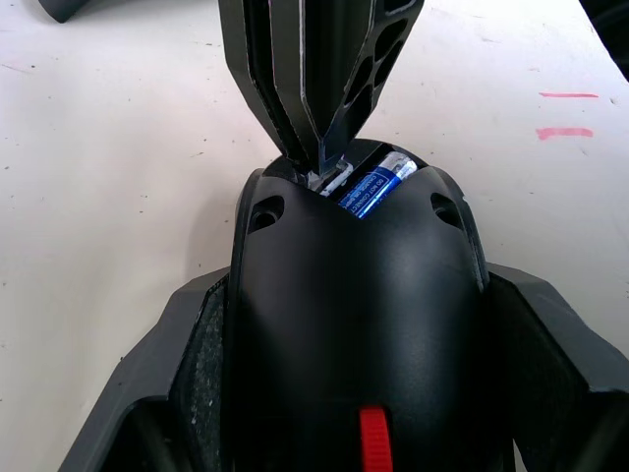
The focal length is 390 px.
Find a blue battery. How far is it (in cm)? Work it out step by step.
Position in the image: (371, 187)
Opposite edges: (349, 210), (408, 156)
Size in the image = √((408 - 349)² + (210 - 156)²) = 80 px
Physical size ≈ 2.1 cm
Distance = focal length · physical size / size in the image = 390 · 2.1 / 80 = 10.2 cm
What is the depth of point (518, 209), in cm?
12.4
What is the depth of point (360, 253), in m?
0.084
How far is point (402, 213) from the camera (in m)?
0.092
